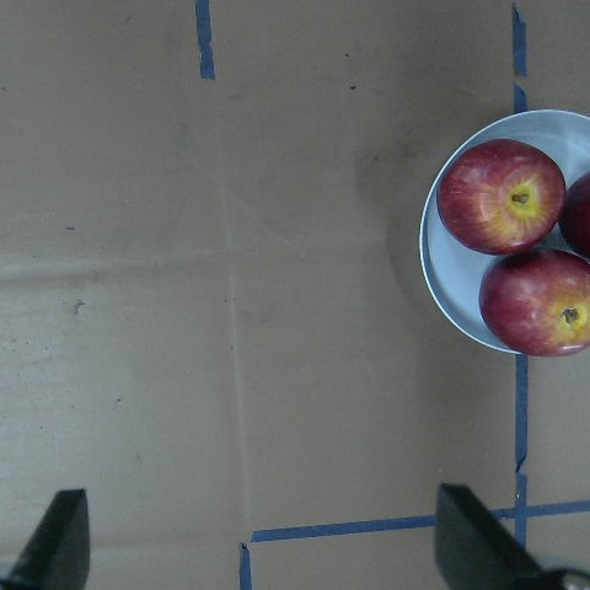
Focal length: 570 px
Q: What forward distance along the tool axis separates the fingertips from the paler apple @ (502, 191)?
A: 8.7 in.
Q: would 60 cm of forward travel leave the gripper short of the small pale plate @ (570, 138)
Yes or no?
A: No.
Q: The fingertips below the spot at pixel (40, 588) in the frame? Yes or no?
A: No.
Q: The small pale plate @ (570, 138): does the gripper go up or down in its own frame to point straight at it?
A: Up.
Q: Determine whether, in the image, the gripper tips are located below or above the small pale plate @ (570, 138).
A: Below.
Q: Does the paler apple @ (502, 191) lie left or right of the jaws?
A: Right.
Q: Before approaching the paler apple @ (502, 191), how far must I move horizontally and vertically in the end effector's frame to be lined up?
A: Right 6.7 in, up 4.1 in.
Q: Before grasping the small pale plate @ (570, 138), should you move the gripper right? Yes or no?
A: Yes.
